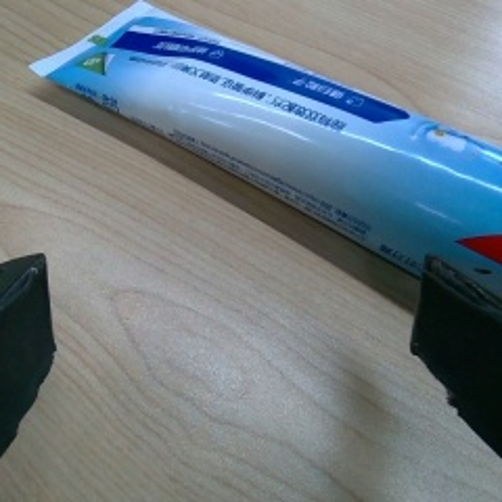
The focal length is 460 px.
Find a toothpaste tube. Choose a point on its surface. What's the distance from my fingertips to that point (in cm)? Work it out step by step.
Where the fingertips would meet: at (227, 277), depth ≈ 11.2 cm
Toothpaste tube: at (406, 183), depth ≈ 11.2 cm
Ahead = object depth - fingertip depth = 11.2 - 11.2 = 0.0 cm
Right of the fingertips ≈ 4.4 cm
Down from the fingertips ≈ -2.3 cm
Straight-line distance = √(ahead² + right² + down²) = √(0.0² + 4.4² + (-2.3)²) = 5.0 cm
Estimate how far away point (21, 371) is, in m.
0.078
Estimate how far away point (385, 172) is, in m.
0.114
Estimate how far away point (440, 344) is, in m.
0.084
